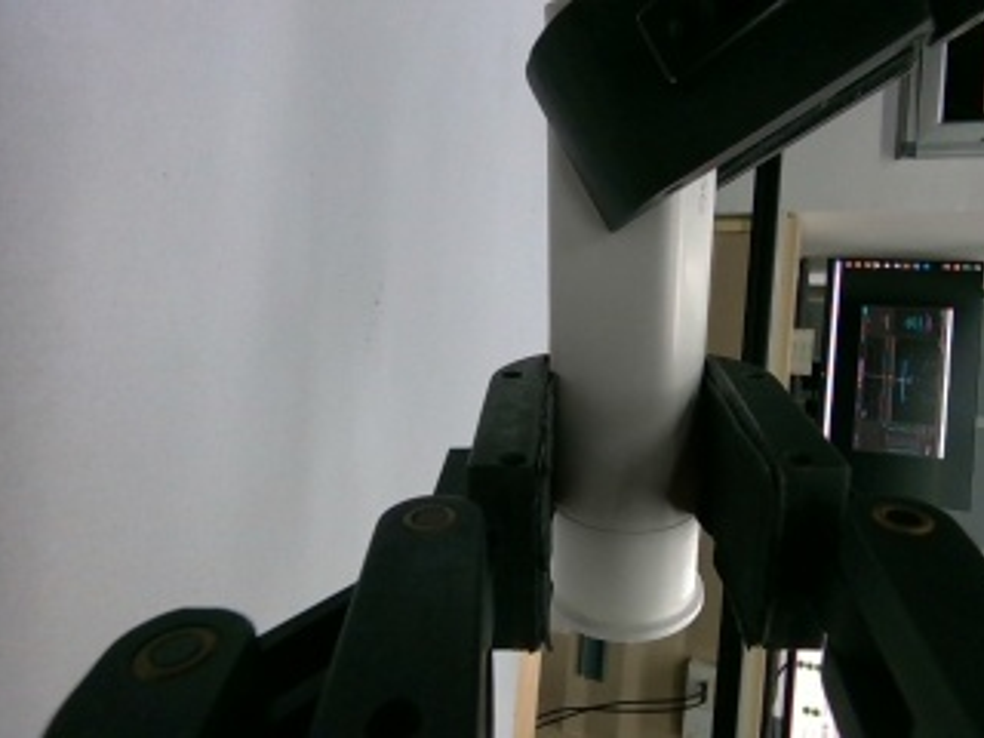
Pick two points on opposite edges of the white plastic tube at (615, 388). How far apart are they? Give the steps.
Physical size ≈ 1.8 cm
Edges: (561, 388), (696, 388)
Size in the image = 696 - 561 = 135 px
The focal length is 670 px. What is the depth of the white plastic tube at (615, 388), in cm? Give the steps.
Depth = focal length · physical size / size in the image = 670 · 1.8 / 135 = 8.9 cm
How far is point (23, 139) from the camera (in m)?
0.132
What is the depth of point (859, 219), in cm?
140.2
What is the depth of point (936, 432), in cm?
163.0
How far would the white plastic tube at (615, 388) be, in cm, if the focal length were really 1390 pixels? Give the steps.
Depth = focal length · physical size / size in the image = 1390 · 1.8 / 135 = 18.5 cm
